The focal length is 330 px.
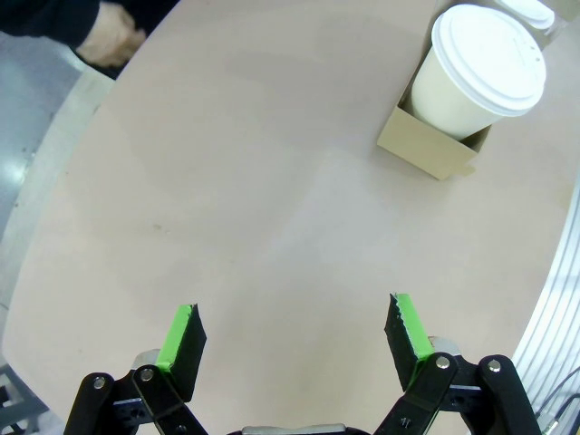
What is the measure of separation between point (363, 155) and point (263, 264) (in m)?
0.16

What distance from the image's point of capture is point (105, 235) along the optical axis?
0.35 metres

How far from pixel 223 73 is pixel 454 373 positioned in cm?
38.5

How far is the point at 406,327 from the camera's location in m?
0.11

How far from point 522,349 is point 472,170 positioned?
1.070 ft

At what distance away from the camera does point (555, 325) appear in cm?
41.0

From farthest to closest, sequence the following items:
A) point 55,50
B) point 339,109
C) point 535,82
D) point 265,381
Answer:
point 55,50 → point 339,109 → point 265,381 → point 535,82

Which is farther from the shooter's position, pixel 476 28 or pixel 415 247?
pixel 415 247

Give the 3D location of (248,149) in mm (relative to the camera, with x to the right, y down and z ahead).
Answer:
(-45, -80, 352)

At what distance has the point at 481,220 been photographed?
326mm

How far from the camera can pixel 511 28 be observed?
0.16 metres

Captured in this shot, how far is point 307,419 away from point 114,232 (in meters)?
0.30

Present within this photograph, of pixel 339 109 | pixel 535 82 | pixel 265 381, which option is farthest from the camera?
pixel 339 109

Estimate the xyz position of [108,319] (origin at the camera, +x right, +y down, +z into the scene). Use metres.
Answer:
(-0.214, 0.115, 0.336)

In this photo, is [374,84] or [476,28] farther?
[374,84]

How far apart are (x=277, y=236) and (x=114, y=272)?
196 mm

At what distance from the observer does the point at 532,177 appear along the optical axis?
329 mm

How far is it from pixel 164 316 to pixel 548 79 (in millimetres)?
610

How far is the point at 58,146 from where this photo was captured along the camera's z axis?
137.4 centimetres

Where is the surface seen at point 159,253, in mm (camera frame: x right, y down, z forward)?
(-143, 34, 342)

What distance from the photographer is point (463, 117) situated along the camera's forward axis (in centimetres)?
21.0

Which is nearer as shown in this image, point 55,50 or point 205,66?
point 205,66

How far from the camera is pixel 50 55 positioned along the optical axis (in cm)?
146.9
